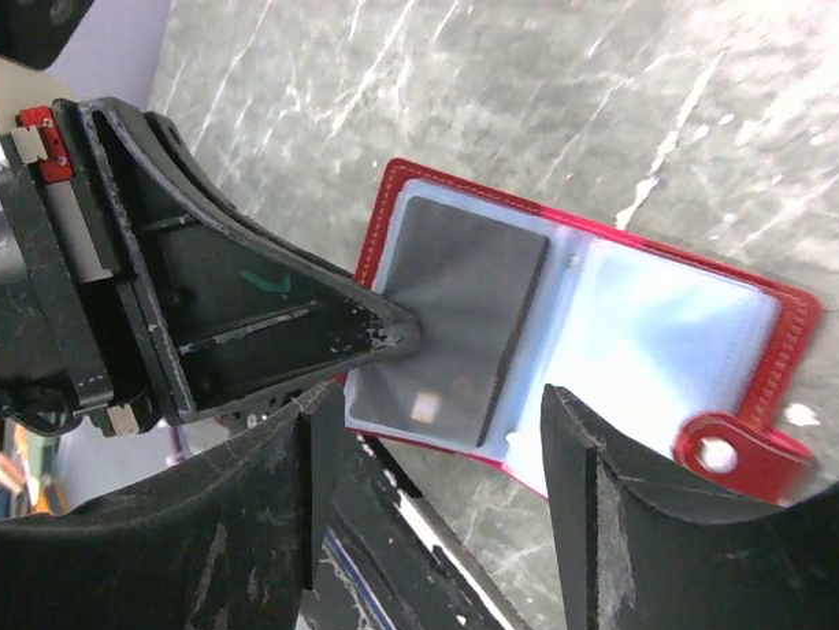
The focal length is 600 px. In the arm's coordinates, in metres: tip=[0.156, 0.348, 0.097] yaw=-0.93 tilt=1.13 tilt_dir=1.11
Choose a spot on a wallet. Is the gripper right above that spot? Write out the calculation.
Wallet: at (556, 301)
Going straight down, the gripper lands at: (604, 391)
Offset right in the picture ≈ -0.016 m
Offset up in the picture ≈ 0.032 m
Picture right, in the arm's axes = (cos(yaw), sin(yaw)) = (cos(-0.93), sin(-0.93)) = (0.598, -0.802)
Picture up, in the arm's axes = (-sin(yaw), cos(yaw)) = (0.802, 0.598)
Move = offset right × picture right + offset up × picture up = -0.016 × (0.598, -0.802) + 0.032 × (0.802, 0.598) = (0.016, 0.032) m
Goal = tip + move = (0.156, 0.348) + (0.016, 0.032) = (0.172, 0.380) m
Distance to move = √(0.016² + 0.032²) = 0.036 m
Lined up (within 0.02 m)? 0.036 ≥ 0.02, so no
